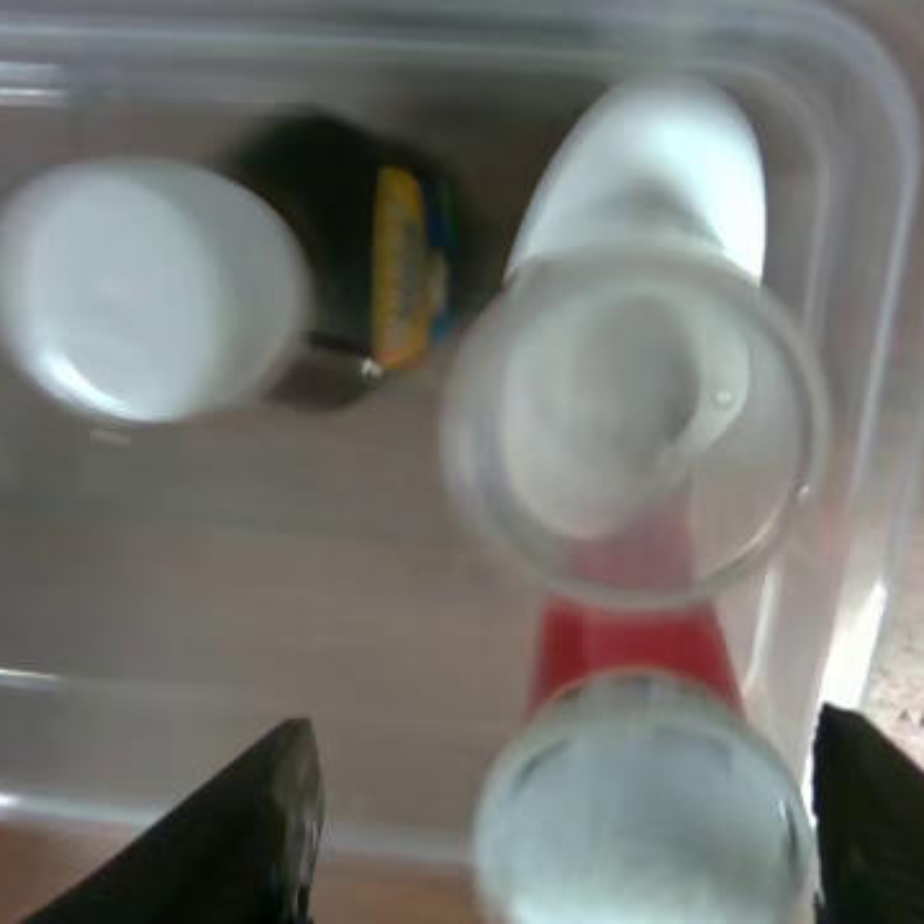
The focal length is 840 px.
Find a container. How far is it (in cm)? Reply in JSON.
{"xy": [19, 642], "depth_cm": 25.7}
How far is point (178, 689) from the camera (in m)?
0.26
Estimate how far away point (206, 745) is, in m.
0.26
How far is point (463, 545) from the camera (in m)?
0.23
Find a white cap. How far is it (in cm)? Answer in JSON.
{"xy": [150, 291], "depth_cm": 9.4}
